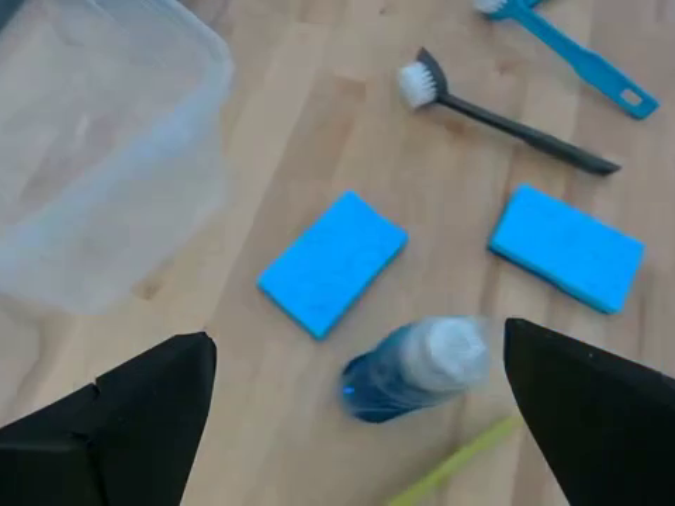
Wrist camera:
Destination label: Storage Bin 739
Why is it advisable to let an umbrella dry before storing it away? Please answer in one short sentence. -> Drying it first helps to prevent mould and unpleasant odours.
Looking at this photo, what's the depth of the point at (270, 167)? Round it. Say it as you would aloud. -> thirty-eight centimetres
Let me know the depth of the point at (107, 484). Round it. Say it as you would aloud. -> six centimetres
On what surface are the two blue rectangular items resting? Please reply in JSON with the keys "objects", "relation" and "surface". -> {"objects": "two blue rectangular items", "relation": "on", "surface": "wooden tabletop"}
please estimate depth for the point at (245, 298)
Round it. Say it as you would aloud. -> thirty-four centimetres
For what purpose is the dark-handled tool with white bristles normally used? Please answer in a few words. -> Scrubbing and cleaning
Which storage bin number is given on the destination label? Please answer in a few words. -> Storage Bin 739
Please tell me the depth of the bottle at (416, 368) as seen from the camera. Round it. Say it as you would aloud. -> eighteen centimetres
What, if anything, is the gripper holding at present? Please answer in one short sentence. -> The gripper is not holding anything.
